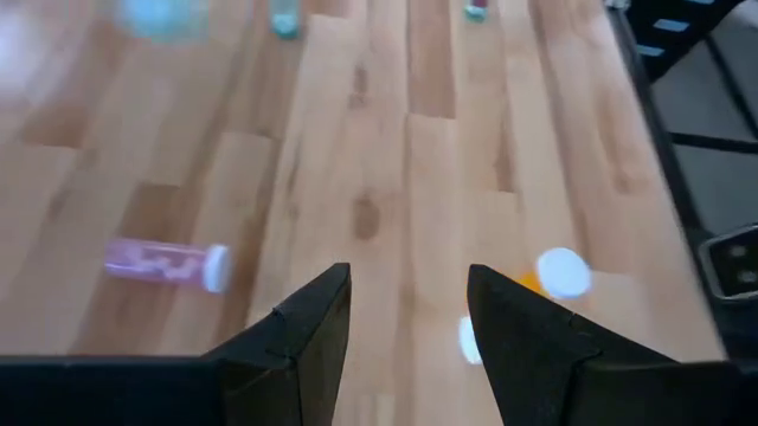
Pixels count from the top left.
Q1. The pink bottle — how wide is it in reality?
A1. around 0.024 m

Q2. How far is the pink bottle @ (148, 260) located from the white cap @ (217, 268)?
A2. around 0.047 m

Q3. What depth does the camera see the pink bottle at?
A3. around 0.224 m

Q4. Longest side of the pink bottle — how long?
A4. around 0.075 m

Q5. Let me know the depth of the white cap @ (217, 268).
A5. around 0.212 m

